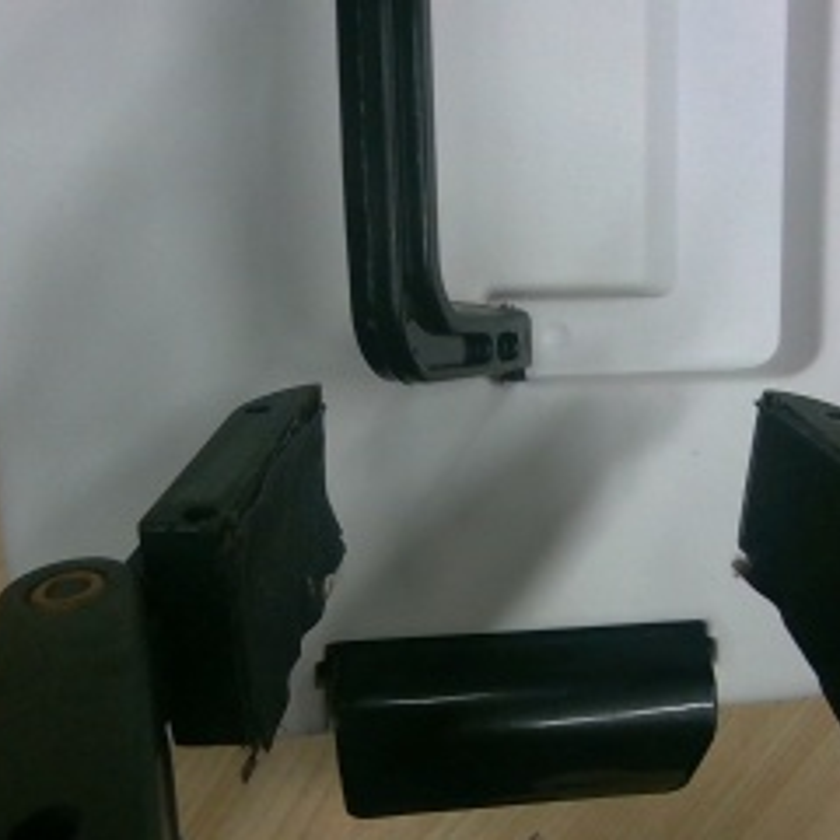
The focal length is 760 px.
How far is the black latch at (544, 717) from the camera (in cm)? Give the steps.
Real span ≈ 6.8 cm
Opposite edges: (334, 731), (715, 706)
Span in the image = √((715 - 334)² + (731 - 706)²) = 382 px
Distance = focal length · real span / span in the image = 760 · 6.8 / 382 = 13.5 cm
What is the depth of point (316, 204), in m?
0.13
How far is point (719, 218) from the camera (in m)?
0.14
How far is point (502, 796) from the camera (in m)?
0.14
